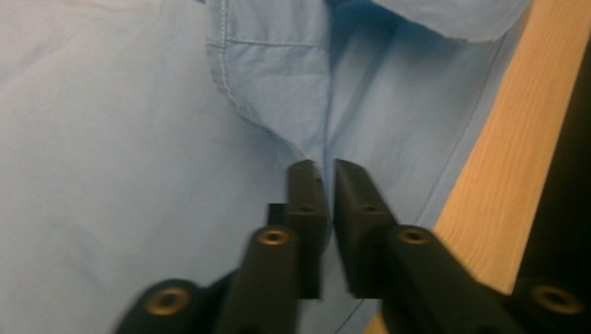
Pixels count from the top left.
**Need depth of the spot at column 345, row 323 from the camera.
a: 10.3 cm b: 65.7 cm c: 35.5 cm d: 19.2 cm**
a

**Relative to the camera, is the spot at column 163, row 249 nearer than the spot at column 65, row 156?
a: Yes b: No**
a

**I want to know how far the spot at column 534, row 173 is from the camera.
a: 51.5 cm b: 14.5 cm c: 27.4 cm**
b

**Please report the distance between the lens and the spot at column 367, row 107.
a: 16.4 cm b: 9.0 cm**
a

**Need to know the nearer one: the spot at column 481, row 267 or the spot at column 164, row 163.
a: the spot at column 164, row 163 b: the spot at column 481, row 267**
b

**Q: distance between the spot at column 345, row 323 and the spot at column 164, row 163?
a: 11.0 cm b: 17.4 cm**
a

